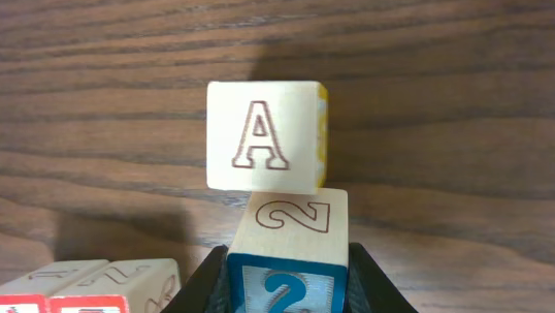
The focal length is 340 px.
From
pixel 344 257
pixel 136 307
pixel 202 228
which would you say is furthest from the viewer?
pixel 202 228

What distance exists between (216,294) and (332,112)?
6.8 centimetres

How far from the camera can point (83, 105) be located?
0.443 feet

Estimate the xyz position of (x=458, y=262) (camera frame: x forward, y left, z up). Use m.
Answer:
(0.108, -0.059, -0.034)

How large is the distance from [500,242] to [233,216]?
8.9 centimetres

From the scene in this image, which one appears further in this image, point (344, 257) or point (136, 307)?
point (136, 307)

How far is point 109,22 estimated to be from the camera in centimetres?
13.0

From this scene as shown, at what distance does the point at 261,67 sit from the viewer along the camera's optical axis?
11.7 centimetres

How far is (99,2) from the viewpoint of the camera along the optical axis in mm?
130

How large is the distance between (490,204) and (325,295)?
0.06 metres

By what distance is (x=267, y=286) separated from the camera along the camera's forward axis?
3.36 inches

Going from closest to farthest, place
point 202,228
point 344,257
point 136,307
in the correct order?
point 344,257 < point 136,307 < point 202,228

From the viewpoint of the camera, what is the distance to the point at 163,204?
5.12 inches

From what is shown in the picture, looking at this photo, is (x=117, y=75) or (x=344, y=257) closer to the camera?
(x=344, y=257)

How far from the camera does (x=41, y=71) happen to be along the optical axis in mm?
139

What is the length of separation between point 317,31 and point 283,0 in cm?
1.6

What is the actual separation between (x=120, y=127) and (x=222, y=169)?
0.06 meters

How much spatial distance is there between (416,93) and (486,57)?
0.02 meters

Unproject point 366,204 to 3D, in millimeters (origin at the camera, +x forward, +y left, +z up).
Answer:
(113, -30, -16)

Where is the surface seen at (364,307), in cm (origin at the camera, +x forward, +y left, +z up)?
(6.9, -1.8, -3.1)

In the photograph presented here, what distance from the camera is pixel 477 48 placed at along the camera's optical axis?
10.1 centimetres

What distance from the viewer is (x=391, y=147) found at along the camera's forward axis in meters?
0.11

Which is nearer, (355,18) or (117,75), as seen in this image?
(355,18)
